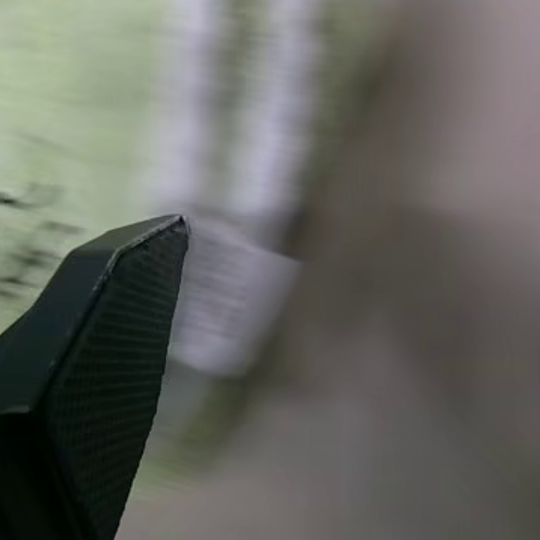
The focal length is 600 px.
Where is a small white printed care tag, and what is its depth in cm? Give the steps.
Pixel: (237, 282)
Opposite edges: (204, 372), (247, 240)
Apparent size = √((247 - 204)² + (372 - 240)²) = 139 px
True size ≈ 2.5 cm
Distance from the camera = focal length × true size / apparent size = 600 × 2.5 / 139 = 10.8 cm
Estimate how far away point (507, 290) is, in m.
0.102
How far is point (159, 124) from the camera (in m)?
0.117
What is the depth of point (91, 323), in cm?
6.5
